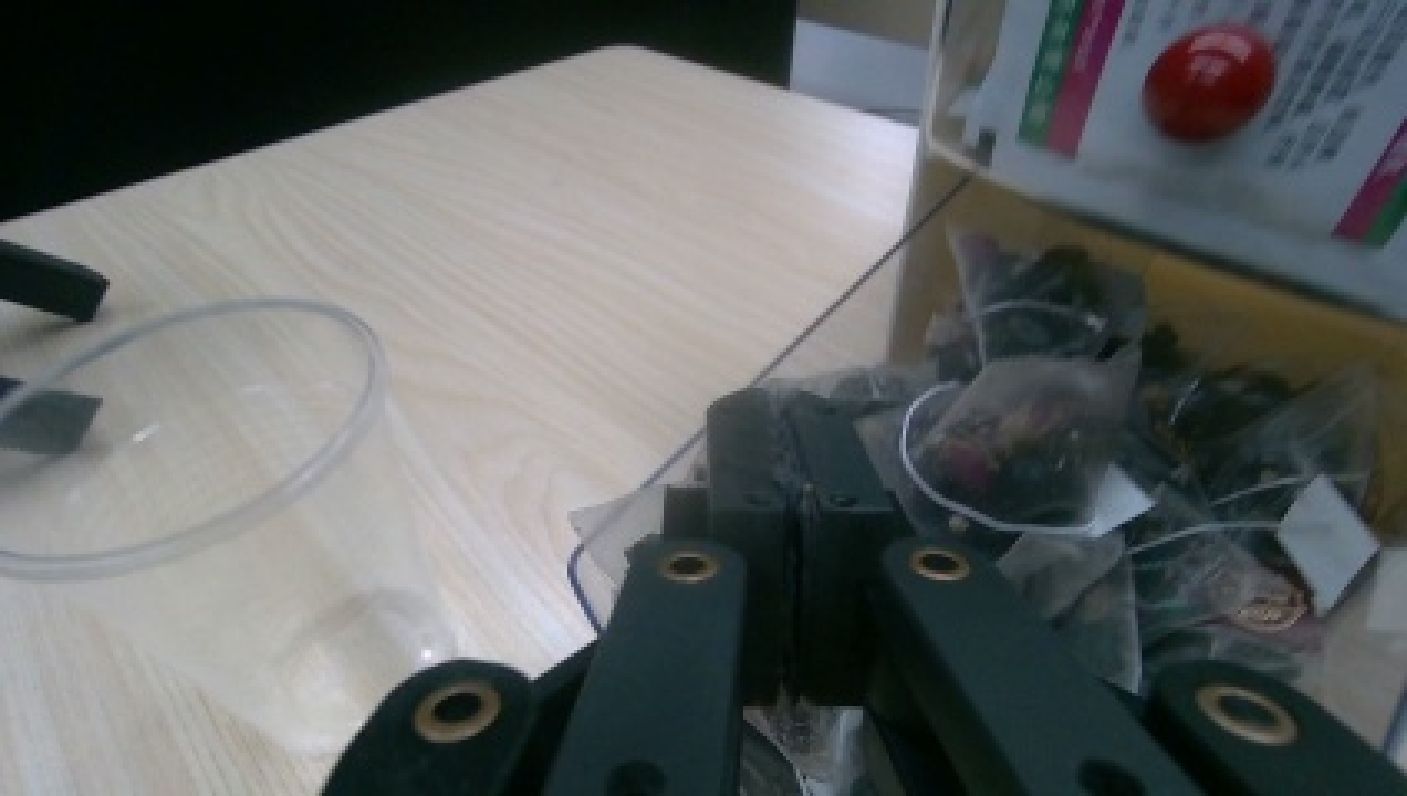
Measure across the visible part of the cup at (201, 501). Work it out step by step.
True size ≈ 9.1 cm
Edge pixels: (156, 322), (259, 728)
Size in pixels = √((259 - 156)² + (728 - 322)²) = 419 px
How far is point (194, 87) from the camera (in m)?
0.639
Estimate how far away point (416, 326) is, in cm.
30.6
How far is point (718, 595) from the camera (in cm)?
6.8
